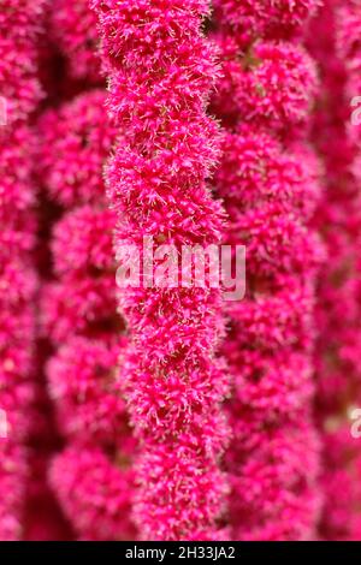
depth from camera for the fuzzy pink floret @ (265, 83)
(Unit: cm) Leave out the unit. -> 21.3
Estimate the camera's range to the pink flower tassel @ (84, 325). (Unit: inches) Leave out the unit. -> 9.0
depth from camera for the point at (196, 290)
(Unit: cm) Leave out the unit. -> 20.3
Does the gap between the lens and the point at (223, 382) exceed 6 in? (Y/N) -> Y
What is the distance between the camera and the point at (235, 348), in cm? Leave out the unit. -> 22.4
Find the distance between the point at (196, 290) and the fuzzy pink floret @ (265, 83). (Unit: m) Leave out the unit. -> 0.037
